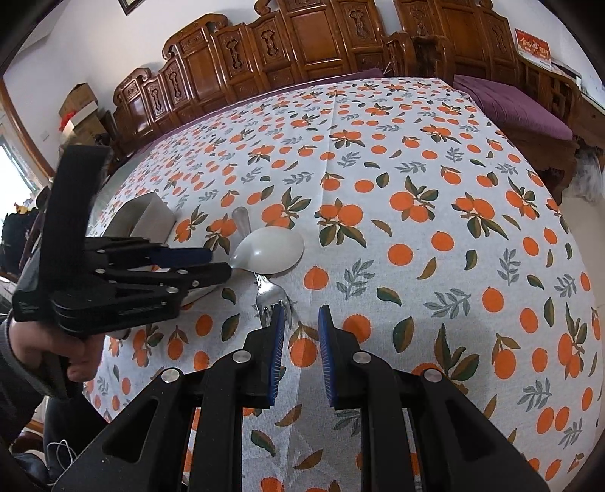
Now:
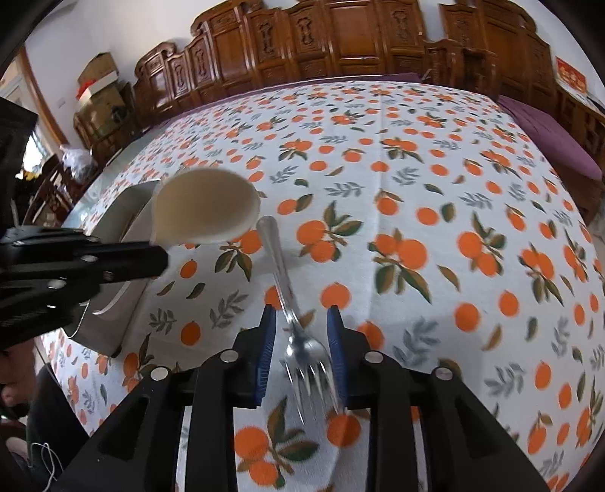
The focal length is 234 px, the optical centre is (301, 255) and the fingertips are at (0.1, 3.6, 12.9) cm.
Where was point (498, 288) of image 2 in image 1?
[430, 230]
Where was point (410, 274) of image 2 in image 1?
[348, 229]
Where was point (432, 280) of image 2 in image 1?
[367, 231]
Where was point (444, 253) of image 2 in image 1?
[378, 210]
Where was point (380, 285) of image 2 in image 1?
[324, 240]
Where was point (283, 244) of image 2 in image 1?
[252, 225]
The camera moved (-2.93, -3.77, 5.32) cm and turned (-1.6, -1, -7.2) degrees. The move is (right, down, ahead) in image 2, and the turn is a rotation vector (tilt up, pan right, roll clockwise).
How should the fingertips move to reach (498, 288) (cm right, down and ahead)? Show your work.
In image 1: (430, 230)
Lens distortion: too large to triangulate
Depth by eye ~ 12.9 cm
Right of the camera ~ 15.0 cm
Down from the camera ~ 2.5 cm
Offset = (right, down, depth) - fingertips = (15.0, 2.5, 12.9) - (0.1, 3.6, 12.9) = (14.9, -1.1, 0.0) cm
Is that point where the fingertips would close? no
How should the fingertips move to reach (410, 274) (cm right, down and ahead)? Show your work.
In image 1: (348, 229)
Lens distortion: too large to triangulate
Depth by eye ~ 15.6 cm
Right of the camera ~ 7.9 cm
Down from the camera ~ 1.4 cm
Offset = (right, down, depth) - fingertips = (7.9, 1.4, 15.6) - (0.1, 3.6, 12.9) = (7.8, -2.2, 2.7) cm
Is that point where the fingertips would close? no
